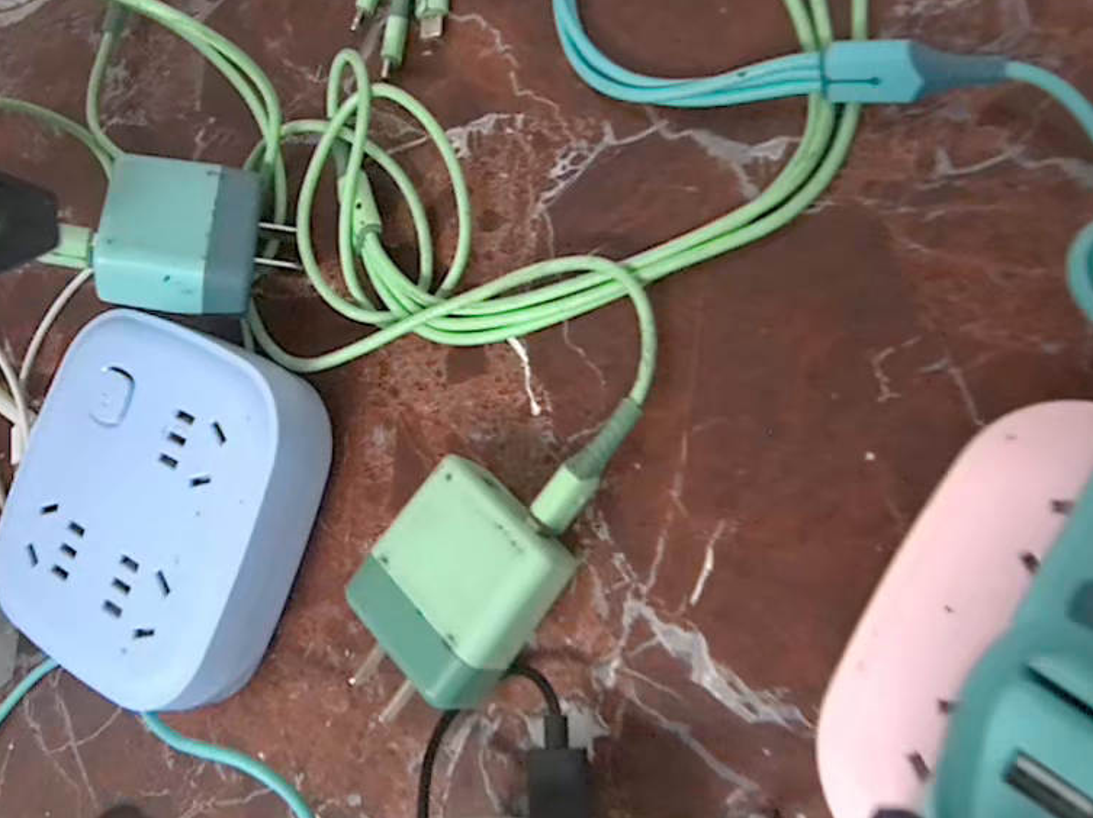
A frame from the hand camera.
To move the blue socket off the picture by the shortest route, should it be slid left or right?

Left.

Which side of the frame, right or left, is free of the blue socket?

Right.

